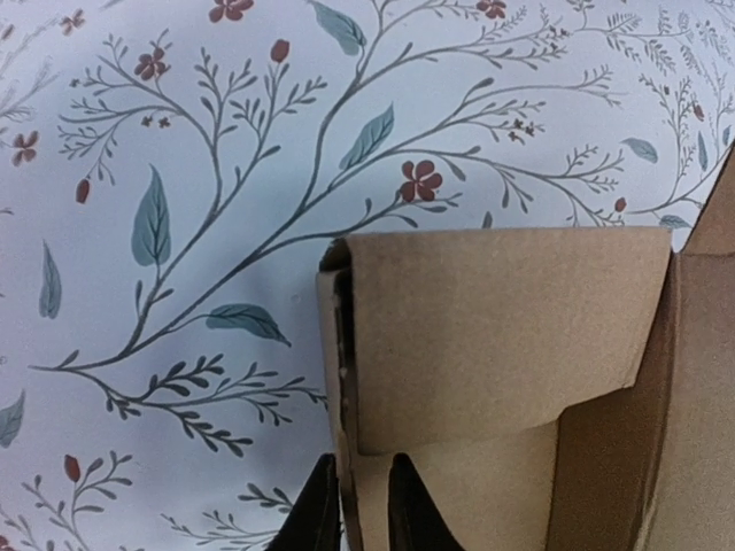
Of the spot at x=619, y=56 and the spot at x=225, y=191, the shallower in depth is the spot at x=225, y=191.
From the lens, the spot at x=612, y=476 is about 4.0 inches away.
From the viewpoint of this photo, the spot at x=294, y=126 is 4.7 inches away.
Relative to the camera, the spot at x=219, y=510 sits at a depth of 4.5 inches.
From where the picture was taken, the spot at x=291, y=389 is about 4.7 inches away.
